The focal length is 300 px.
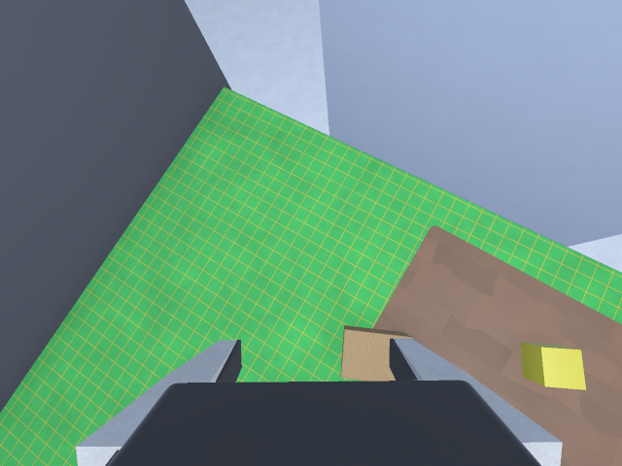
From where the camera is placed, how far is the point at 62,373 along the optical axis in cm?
44.7

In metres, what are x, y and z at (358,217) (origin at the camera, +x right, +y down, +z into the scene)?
(0.071, -0.023, 0.452)

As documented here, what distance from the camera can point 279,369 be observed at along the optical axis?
417 millimetres

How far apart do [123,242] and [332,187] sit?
0.35 m

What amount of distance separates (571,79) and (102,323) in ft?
3.02

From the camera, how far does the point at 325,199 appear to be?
464 millimetres

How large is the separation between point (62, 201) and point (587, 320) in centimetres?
68.9

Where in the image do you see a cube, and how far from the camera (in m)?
(553,365), 0.346 m

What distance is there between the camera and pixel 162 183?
1.637 ft

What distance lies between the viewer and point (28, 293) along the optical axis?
392 mm

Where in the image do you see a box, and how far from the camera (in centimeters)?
[367, 353], 35.5 centimeters

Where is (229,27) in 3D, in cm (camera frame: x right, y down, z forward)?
(-46.0, -116.6, 169.4)

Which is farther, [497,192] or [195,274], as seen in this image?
[497,192]

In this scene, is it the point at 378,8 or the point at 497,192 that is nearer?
the point at 378,8

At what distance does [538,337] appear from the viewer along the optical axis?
0.39m

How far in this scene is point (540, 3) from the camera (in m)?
0.48

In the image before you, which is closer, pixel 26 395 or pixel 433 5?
pixel 26 395

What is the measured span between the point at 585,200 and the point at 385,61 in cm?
67.0

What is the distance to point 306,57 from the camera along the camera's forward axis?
1.60 m
